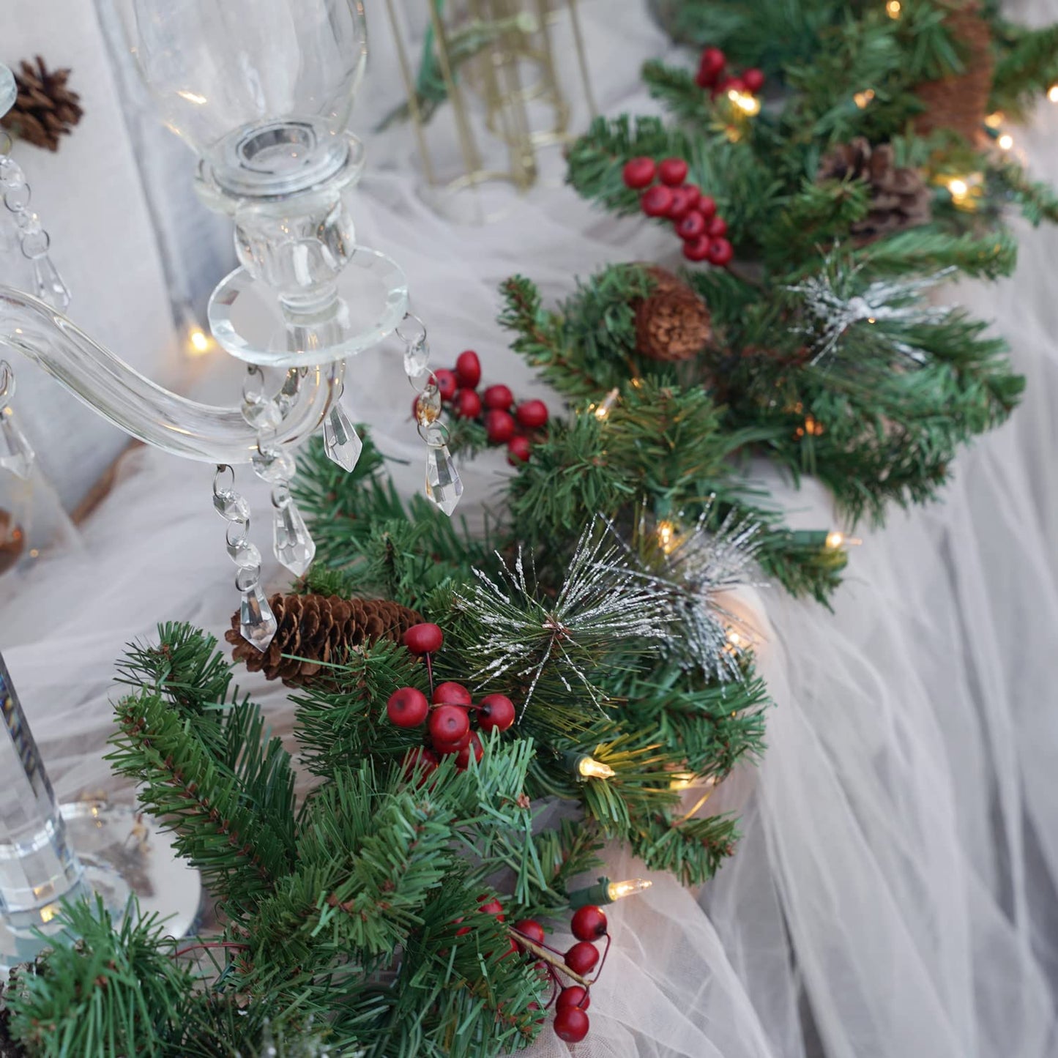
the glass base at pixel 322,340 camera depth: 28.4 inches
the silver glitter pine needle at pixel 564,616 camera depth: 38.7 inches
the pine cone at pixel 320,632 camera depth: 37.4 inches
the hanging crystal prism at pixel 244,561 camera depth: 31.0 inches
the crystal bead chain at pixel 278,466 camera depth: 29.8 inches
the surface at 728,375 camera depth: 52.6 inches
